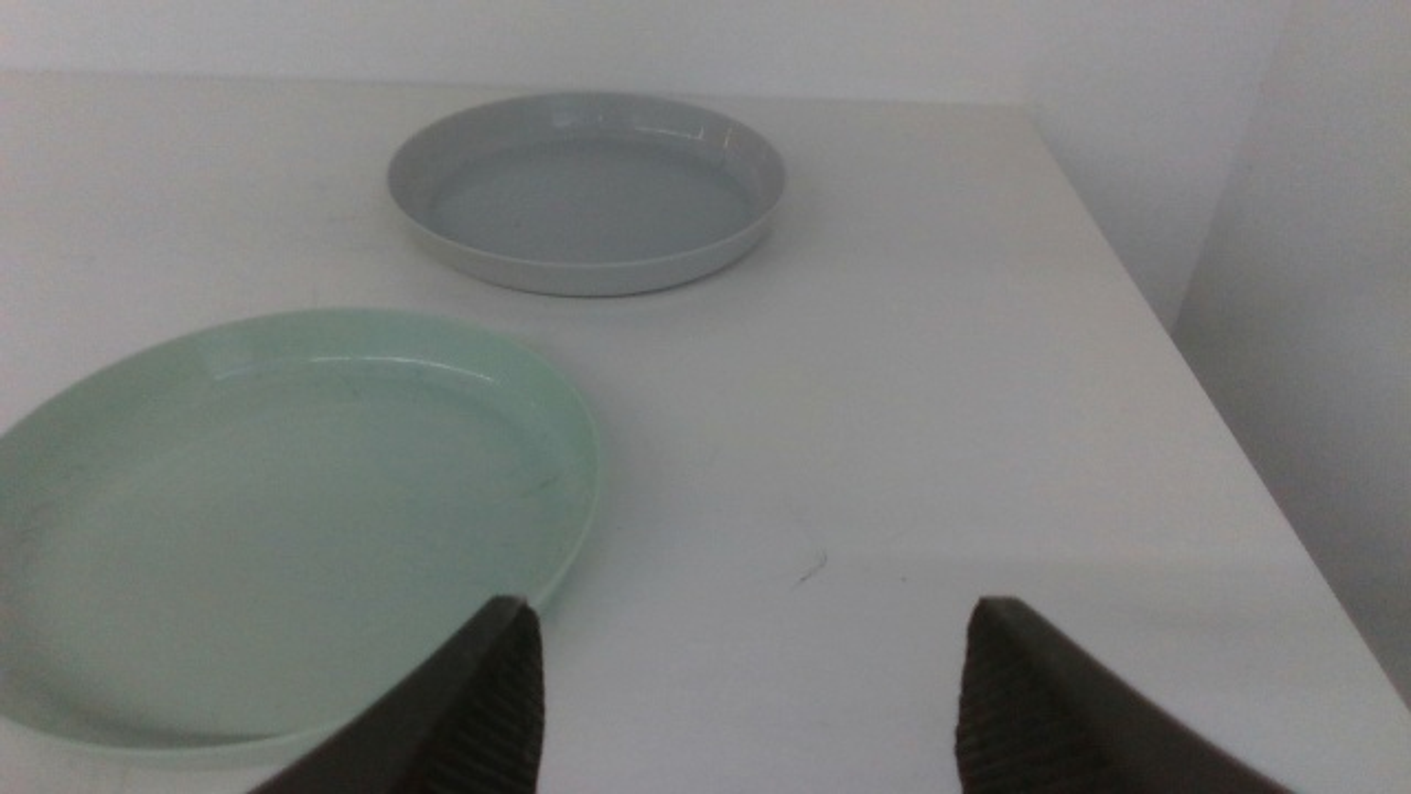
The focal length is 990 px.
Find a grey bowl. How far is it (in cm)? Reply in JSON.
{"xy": [589, 188], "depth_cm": 50.6}
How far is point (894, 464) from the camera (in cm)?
34.1
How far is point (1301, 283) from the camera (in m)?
0.54
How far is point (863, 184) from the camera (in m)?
0.52
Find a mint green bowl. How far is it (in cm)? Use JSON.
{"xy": [263, 519], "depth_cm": 30.9}
